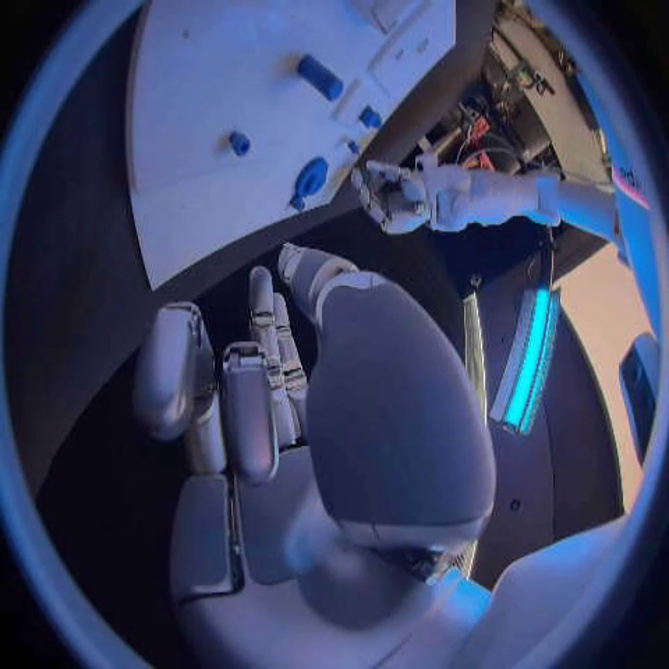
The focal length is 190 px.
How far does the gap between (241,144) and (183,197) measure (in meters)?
0.065

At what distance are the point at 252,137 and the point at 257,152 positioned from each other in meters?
0.019

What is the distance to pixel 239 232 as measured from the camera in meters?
0.230

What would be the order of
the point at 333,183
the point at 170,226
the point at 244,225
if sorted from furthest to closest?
the point at 333,183 > the point at 244,225 > the point at 170,226

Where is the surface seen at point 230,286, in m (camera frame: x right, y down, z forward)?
(-0.186, -0.068, 0.316)

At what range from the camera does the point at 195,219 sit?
0.147 metres

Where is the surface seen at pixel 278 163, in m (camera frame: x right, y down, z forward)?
(-0.063, -0.161, 0.184)

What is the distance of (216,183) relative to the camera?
0.138 metres

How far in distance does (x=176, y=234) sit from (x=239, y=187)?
0.077 metres

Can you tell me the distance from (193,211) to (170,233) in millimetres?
27

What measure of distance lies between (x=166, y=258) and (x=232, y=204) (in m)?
0.087

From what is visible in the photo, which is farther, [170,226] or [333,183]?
[333,183]

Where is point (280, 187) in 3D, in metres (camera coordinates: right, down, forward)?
(-0.070, -0.162, 0.227)

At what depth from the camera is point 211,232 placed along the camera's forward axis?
18.1cm

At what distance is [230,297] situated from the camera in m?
0.316

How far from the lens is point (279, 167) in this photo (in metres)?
0.192

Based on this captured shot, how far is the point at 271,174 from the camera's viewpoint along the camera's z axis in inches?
7.55

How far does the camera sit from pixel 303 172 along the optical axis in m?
0.234

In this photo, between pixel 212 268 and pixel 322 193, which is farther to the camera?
pixel 322 193

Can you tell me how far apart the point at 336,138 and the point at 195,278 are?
0.880 ft

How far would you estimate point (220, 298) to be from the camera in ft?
0.987

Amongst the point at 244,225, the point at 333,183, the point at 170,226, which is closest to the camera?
the point at 170,226
